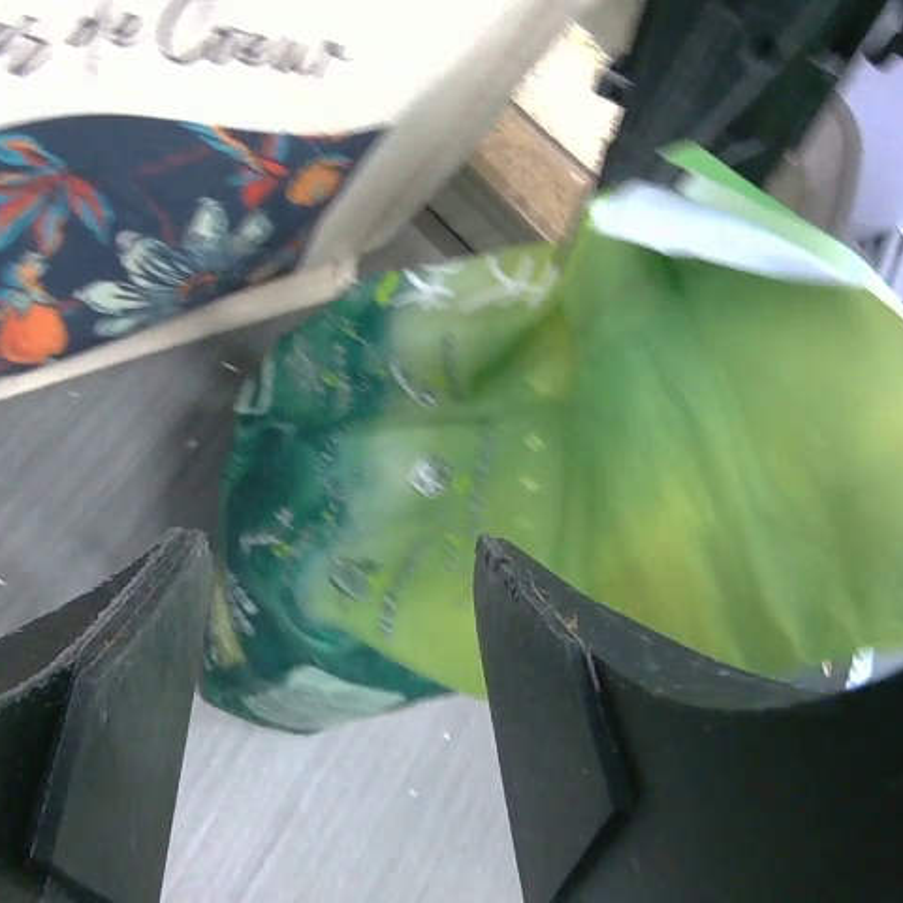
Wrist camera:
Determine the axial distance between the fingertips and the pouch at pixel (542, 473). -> Looks like 0.05 metres.
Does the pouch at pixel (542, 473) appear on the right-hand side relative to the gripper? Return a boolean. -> True
